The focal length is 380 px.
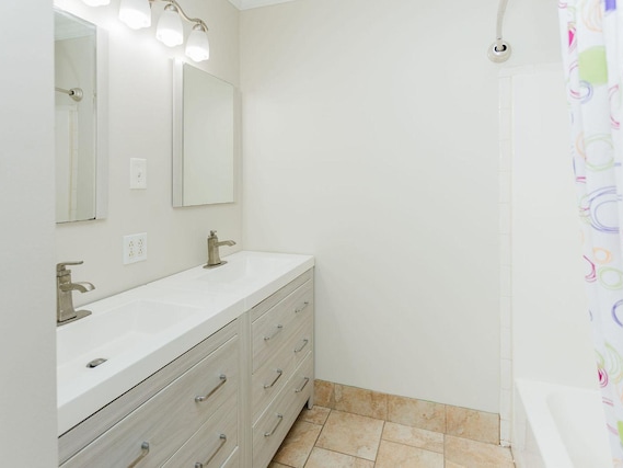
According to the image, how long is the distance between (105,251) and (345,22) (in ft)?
5.52

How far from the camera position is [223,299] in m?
1.39

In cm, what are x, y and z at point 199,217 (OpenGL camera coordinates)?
(-59, 9, -204)

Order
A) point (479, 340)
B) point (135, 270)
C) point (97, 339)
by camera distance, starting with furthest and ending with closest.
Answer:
point (479, 340) → point (135, 270) → point (97, 339)

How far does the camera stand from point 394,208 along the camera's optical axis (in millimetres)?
2059

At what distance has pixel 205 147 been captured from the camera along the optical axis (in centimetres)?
202

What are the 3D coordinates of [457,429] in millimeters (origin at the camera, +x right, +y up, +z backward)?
(770, -1030, -1997)

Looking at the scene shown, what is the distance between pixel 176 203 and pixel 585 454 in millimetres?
2082

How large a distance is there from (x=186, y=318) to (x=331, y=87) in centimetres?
150

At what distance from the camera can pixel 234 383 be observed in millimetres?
1377

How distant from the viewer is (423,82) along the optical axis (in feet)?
6.45

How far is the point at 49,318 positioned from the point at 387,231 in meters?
1.76

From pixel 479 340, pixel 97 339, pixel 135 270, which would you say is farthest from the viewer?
pixel 479 340

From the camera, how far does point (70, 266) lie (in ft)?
4.52

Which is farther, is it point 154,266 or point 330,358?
point 330,358

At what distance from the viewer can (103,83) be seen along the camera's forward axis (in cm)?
144

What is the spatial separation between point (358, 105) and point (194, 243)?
1.15 meters

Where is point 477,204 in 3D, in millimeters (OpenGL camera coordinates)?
(842, 149, -1908)

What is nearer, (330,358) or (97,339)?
(97,339)

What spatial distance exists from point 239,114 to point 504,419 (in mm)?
2232

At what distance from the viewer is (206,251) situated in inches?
82.3

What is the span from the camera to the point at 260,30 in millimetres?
2293

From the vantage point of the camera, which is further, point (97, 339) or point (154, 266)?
point (154, 266)
